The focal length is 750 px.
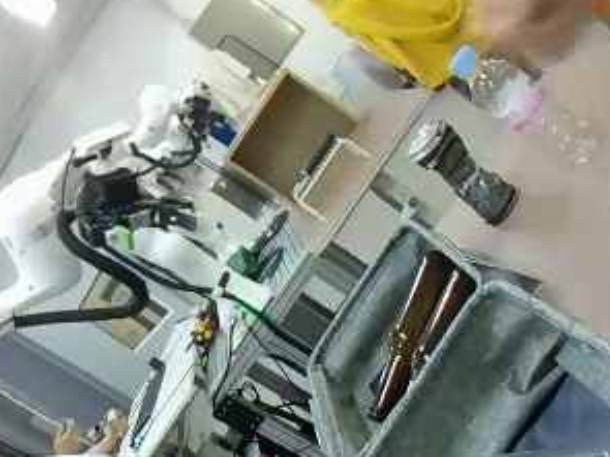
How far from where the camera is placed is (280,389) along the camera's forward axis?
97.65 inches

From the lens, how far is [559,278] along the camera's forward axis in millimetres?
664

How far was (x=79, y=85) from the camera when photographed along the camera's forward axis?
5.532 m

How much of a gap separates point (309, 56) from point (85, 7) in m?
1.794

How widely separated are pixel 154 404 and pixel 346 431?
2.089 meters

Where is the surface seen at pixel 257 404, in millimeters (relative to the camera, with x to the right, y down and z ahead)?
(-164, 597, 2510)

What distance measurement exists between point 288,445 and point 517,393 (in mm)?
2030

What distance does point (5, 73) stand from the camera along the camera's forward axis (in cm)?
435.9

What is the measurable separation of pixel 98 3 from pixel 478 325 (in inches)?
209.34

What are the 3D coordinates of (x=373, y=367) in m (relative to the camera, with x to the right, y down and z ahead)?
(0.082, 0.166, 0.891)

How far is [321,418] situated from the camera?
2.477ft

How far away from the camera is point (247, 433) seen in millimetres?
2449

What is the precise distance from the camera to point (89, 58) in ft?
18.190

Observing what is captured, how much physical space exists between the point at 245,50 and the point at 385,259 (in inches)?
204.49

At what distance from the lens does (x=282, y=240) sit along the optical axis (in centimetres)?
265.7

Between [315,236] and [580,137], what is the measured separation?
1.560 meters

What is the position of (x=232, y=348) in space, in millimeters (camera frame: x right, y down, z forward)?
(-231, 379, 2362)

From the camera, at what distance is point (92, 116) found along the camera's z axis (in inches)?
219.41
